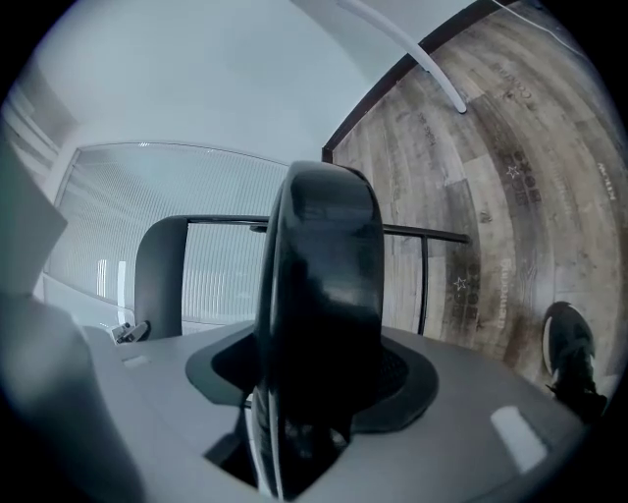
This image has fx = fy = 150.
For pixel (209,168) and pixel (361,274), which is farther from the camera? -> pixel (209,168)
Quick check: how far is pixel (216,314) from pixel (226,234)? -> about 474 mm
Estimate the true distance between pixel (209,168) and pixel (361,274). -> about 1132 mm
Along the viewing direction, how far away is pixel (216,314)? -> about 729 mm
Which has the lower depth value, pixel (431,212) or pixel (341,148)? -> pixel (431,212)
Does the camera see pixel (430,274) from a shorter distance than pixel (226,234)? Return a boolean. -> true
